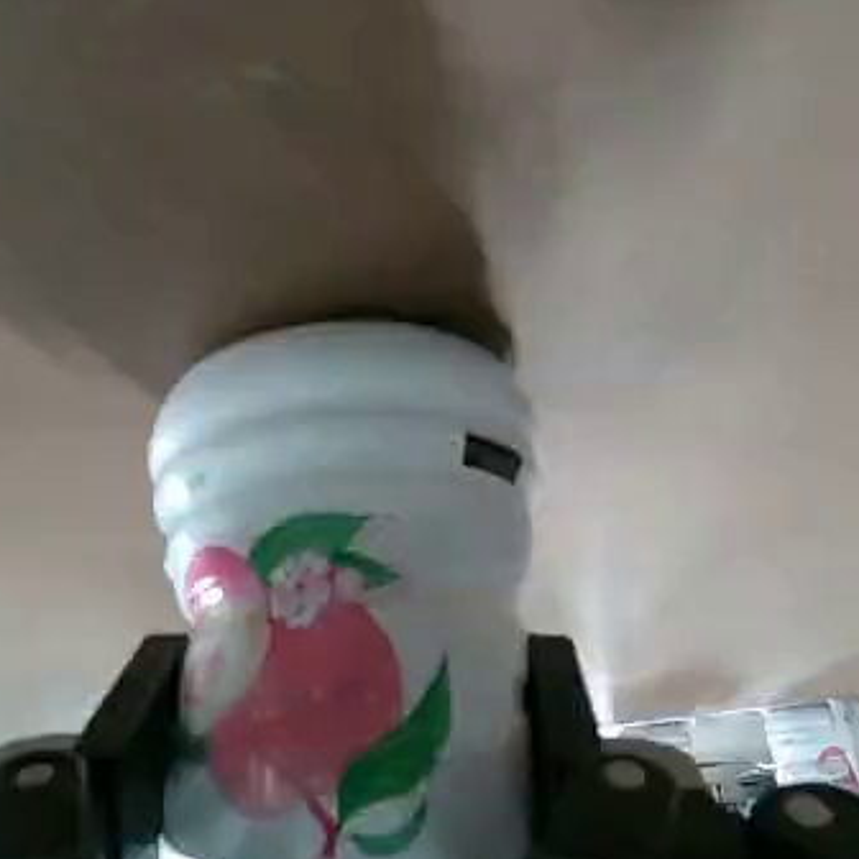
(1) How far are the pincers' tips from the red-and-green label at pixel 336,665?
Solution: 1.4 inches
